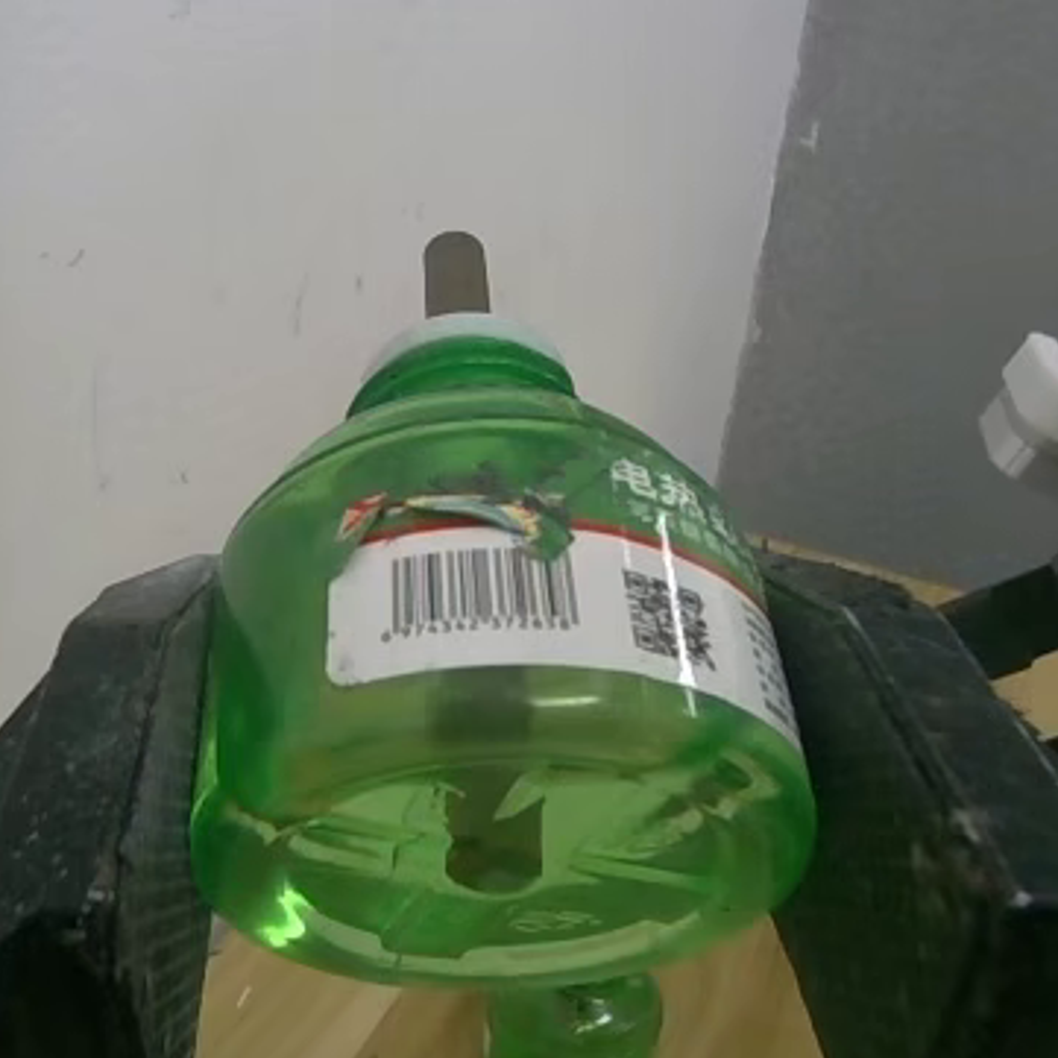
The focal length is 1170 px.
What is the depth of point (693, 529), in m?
0.07
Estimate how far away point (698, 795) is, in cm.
6.9
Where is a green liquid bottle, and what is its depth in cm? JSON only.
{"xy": [511, 687], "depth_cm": 6.4}
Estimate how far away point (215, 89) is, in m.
0.24
